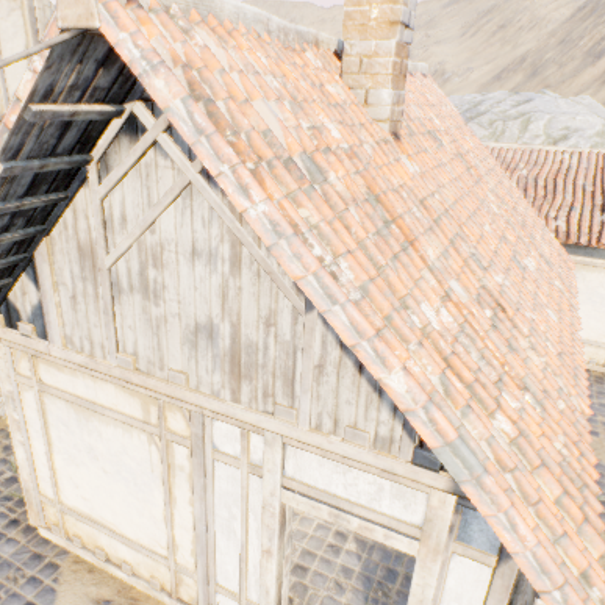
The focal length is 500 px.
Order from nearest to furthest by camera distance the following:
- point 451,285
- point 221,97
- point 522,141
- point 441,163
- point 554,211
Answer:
point 221,97 → point 451,285 → point 441,163 → point 554,211 → point 522,141

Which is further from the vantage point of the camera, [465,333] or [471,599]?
[471,599]

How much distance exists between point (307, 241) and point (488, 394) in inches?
59.2

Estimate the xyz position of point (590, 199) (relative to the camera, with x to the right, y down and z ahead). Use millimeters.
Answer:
(6310, -2259, 11478)

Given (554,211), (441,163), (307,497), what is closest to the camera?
(307,497)

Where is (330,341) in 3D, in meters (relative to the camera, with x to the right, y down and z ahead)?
(0.19, 0.28, 3.49)

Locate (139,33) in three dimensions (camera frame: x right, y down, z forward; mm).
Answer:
(-814, -1334, 2493)

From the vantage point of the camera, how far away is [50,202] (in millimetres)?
3980

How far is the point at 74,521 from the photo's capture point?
605 centimetres

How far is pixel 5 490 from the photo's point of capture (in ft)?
22.5

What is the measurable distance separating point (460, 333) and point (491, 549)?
5.39 ft

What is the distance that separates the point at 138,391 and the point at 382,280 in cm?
282

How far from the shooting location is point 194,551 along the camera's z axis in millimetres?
5183

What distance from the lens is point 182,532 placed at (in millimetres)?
5171

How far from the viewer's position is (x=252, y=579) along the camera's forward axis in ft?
16.2

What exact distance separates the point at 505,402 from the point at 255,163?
2158mm

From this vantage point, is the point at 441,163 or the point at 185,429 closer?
the point at 185,429

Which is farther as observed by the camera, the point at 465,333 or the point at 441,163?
the point at 441,163

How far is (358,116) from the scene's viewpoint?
4.55 meters

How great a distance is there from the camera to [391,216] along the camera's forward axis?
374cm

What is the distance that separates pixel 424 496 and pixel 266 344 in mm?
1637

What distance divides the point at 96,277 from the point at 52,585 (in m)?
4.08

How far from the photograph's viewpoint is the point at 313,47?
4.73 m
